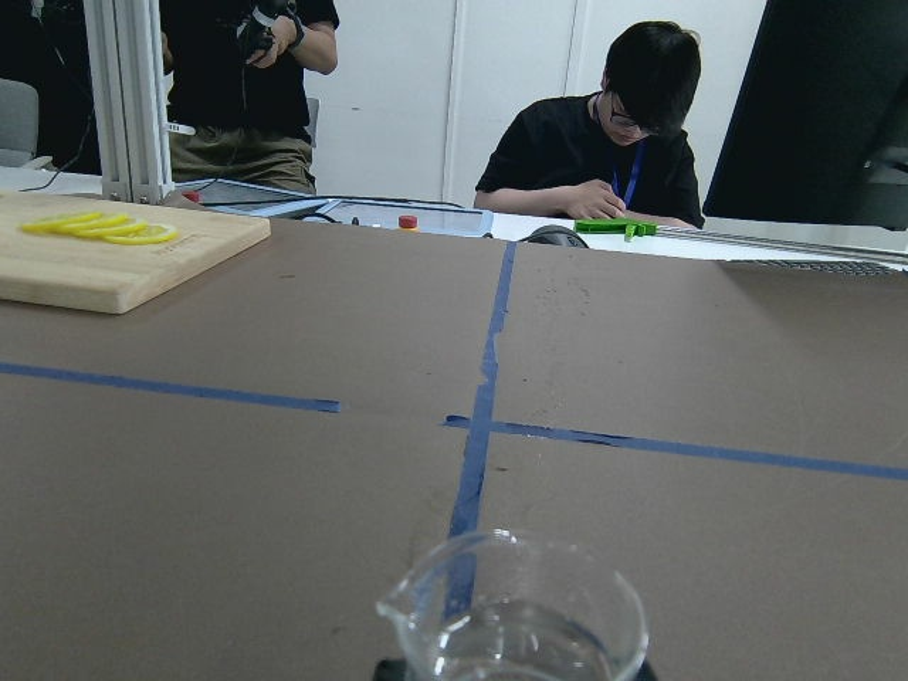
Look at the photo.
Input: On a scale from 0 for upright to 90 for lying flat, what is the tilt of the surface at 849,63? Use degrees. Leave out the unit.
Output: 4
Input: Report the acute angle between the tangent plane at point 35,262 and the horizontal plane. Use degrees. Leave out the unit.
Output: 0
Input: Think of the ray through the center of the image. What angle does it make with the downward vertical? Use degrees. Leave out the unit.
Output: 68
